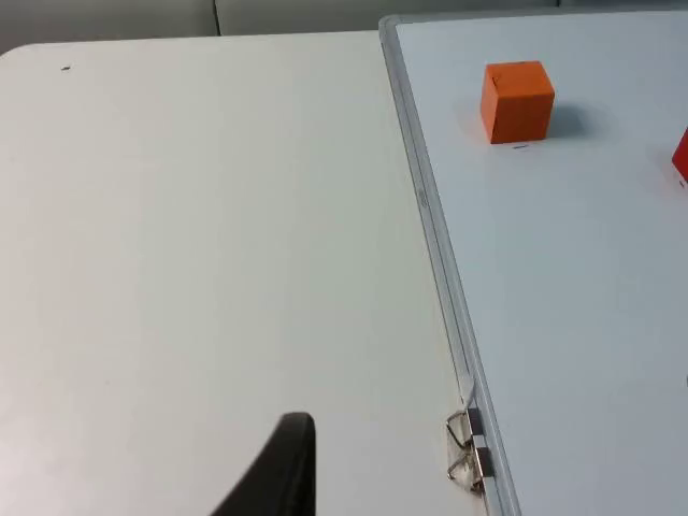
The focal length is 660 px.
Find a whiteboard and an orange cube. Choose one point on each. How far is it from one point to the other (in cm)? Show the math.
Whiteboard: at (567, 230), depth: about 52.9 cm
Orange cube: at (517, 102), depth: about 56.9 cm
Difference across the image: about 11.6 cm
Depth difference = 56.9 - 52.9 = 4.0 cm
Total distance = sqrt(difference across the image^2 + depth difference^2) = sqrt(11.6^2 + 4.0^2) = 12.3 cm
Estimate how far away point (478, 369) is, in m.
0.45
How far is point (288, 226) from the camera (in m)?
0.55
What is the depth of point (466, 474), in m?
0.40
